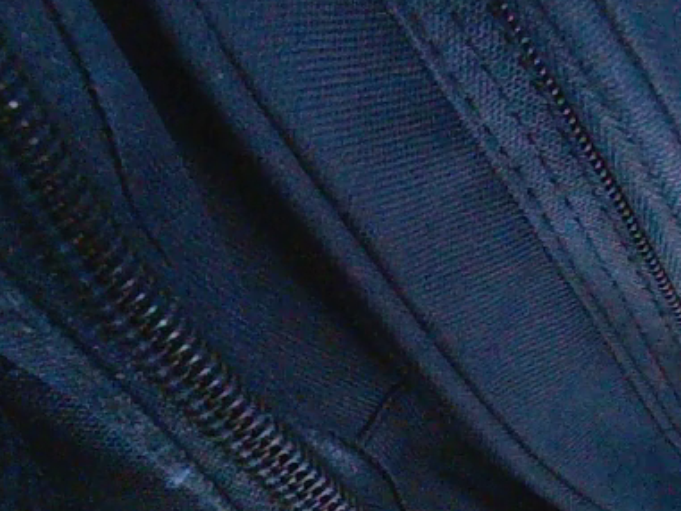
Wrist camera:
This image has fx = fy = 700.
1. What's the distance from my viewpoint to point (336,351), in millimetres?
112 mm
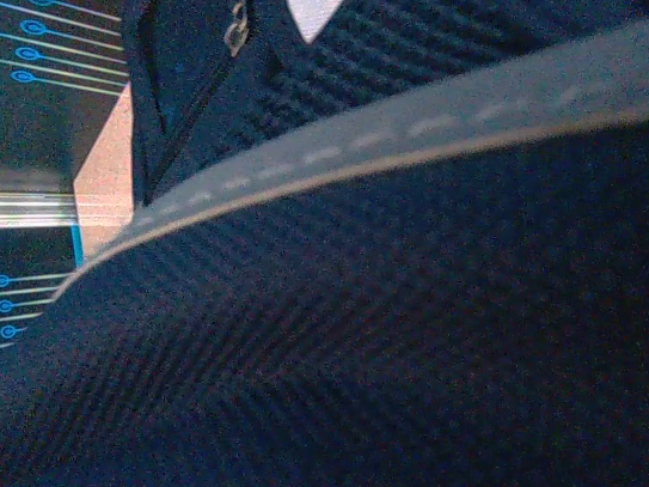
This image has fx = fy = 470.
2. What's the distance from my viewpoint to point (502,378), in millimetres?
73 mm
